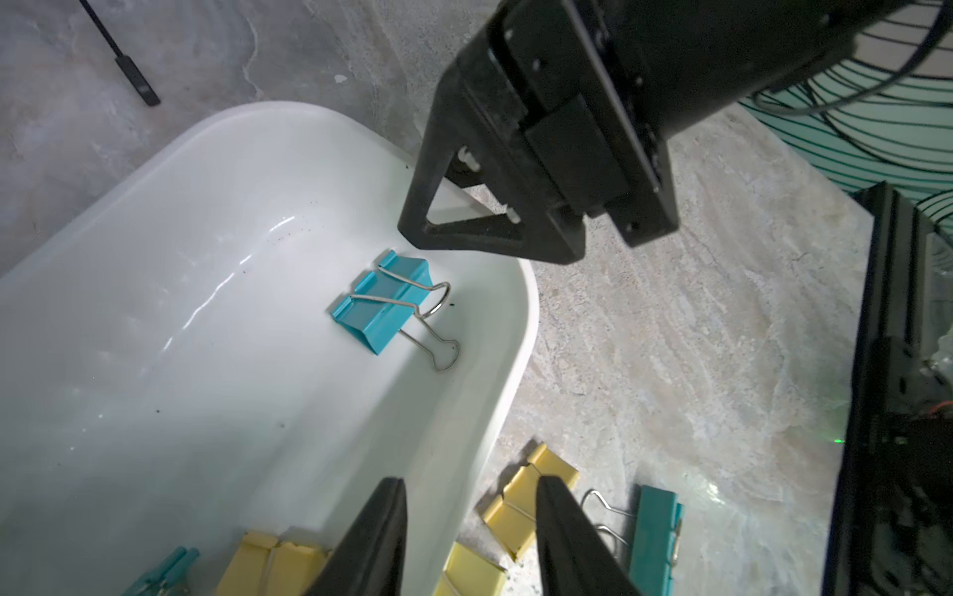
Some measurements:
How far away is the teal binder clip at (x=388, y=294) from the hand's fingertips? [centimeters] 11.3
